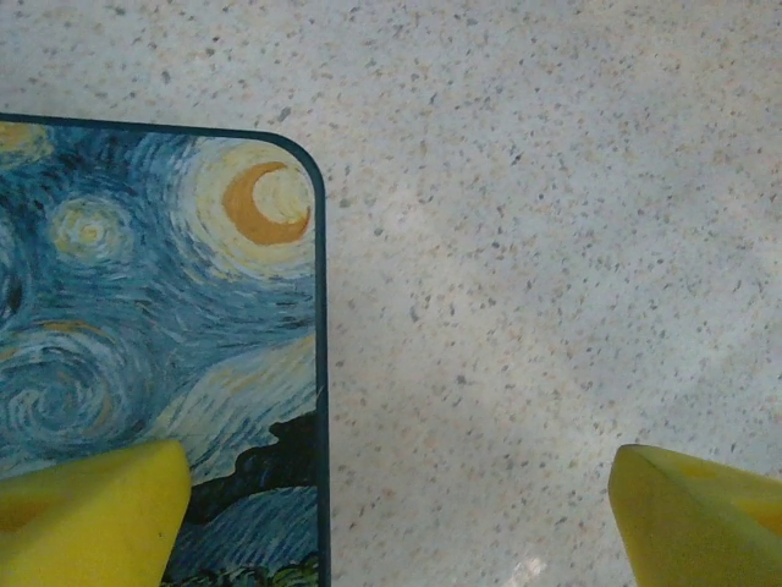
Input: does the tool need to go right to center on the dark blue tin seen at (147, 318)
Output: No.
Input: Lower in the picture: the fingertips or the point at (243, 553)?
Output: The point at (243, 553).
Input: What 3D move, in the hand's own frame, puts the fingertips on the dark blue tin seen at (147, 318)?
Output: Left 5.2 cm, up 2.4 cm and forward 1.6 cm.
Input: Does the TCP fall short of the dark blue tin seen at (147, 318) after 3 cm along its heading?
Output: No.
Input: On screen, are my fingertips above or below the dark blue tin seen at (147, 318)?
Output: Below.
